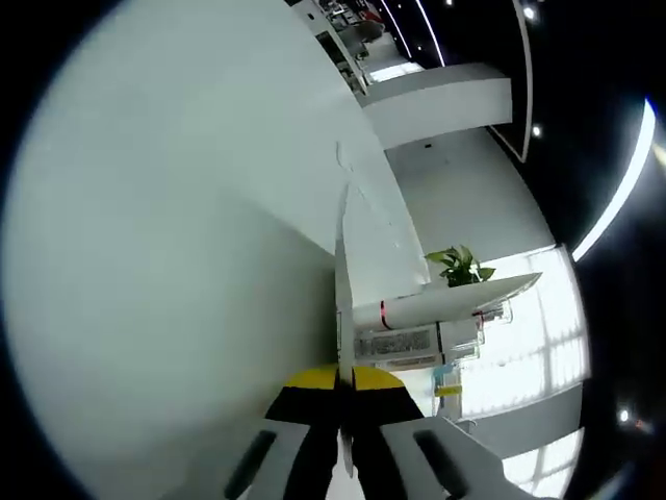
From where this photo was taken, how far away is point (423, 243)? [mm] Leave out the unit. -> 2549
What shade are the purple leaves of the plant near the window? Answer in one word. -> Green
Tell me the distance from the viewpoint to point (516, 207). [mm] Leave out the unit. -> 2091
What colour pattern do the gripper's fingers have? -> The fingers have yellow and black sections next to pale grey parts.
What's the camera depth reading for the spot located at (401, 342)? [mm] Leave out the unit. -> 178
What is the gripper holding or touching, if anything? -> Apparently a thin white edge
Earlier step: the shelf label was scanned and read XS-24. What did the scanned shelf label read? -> XS-24
